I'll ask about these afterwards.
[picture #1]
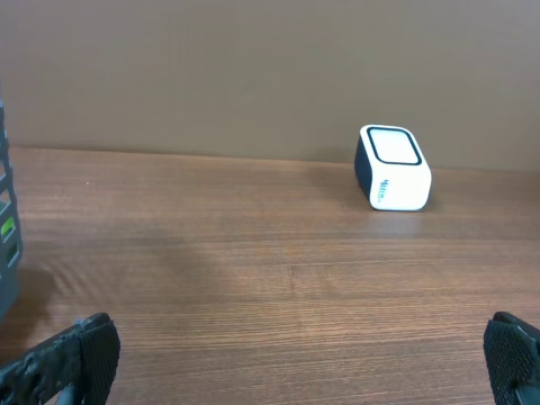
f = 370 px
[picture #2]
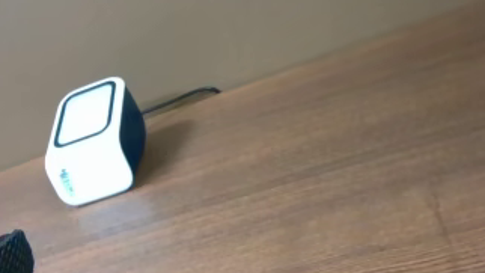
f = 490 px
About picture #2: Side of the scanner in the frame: left.
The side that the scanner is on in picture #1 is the right.
